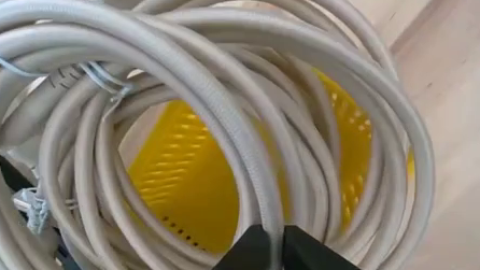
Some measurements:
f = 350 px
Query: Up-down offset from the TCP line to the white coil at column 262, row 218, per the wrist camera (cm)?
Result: up 0.9 centimeters
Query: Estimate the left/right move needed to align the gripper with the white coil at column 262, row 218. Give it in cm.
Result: left 0.5 centimeters
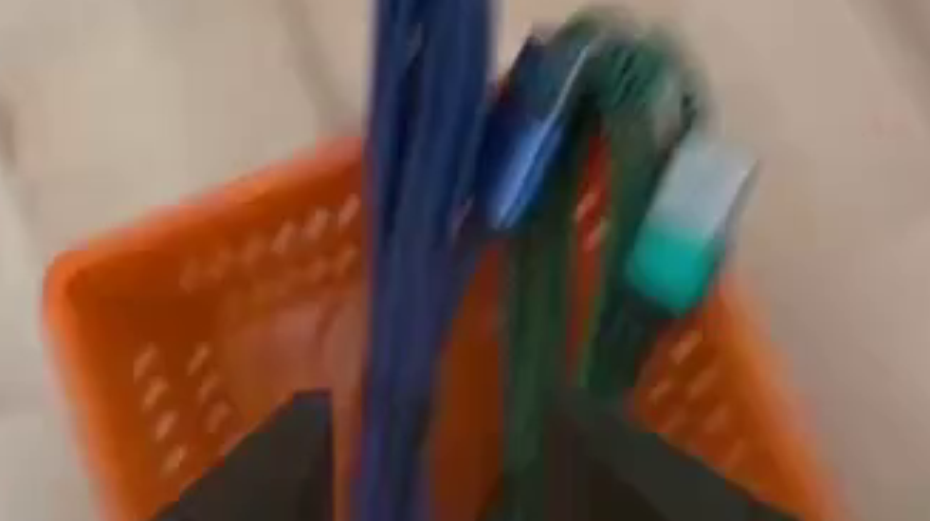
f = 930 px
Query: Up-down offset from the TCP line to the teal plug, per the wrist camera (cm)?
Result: up 1.3 centimeters
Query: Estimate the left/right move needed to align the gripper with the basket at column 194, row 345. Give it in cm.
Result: left 4.4 centimeters
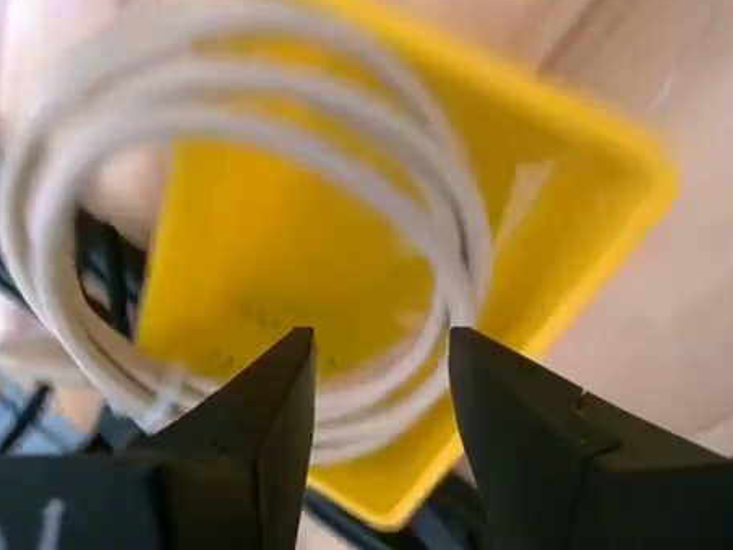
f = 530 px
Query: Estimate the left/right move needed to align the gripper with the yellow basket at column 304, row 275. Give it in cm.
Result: left 2.6 centimeters
